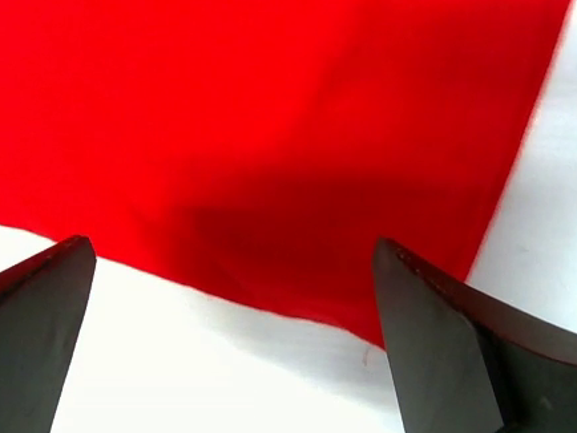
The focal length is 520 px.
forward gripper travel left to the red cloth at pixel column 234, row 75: 5.5 centimeters
